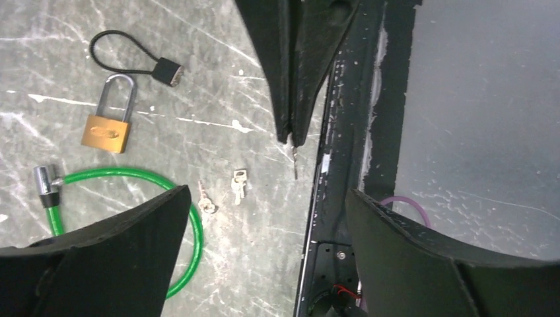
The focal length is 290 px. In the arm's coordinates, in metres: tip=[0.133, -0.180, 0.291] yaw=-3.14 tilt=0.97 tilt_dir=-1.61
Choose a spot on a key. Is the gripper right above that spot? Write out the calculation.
Key: pixel (207, 206)
Going straight down, the gripper lands at: (264, 187)
Error right in the image ≈ -0.084 m
Error up in the image ≈ -0.028 m
Image right, in the arm's axes = (cos(yaw), sin(yaw)) = (cos(-3.14), sin(-3.14)) = (-1.000, -0.002)
Image up, in the arm's axes = (-sin(yaw), cos(yaw)) = (0.002, -1.000)
Move = error right · image right + error up · image up = -0.084 · (-1.000, -0.002) + (-0.028) · (0.002, -1.000) = (0.084, 0.028) m
New position = tip + move = (0.133, -0.180) + (0.084, 0.028) = (0.217, -0.152) m
Length of the move = √(0.084² + 0.028²) = 0.089 m
Lined up (within 0.02 m)? 0.089 ≥ 0.02, so no
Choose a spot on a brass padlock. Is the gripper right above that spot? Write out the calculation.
Brass padlock: pixel (105, 131)
Going straight down, the gripper lands at: (264, 187)
Error right in the image ≈ -0.226 m
Error up in the image ≈ 0.076 m
Image right, in the arm's axes = (cos(yaw), sin(yaw)) = (cos(-3.14), sin(-3.14)) = (-1.000, -0.002)
Image up, in the arm's axes = (-sin(yaw), cos(yaw)) = (0.002, -1.000)
Move = error right · image right + error up · image up = -0.226 · (-1.000, -0.002) + 0.076 · (0.002, -1.000) = (0.226, -0.076) m
New position = tip + move = (0.133, -0.180) + (0.226, -0.076) = (0.359, -0.256) m
Length of the move = √(0.226² + (-0.076)²) = 0.238 m
Lined up (within 0.02 m)? 0.238 ≥ 0.02, so no
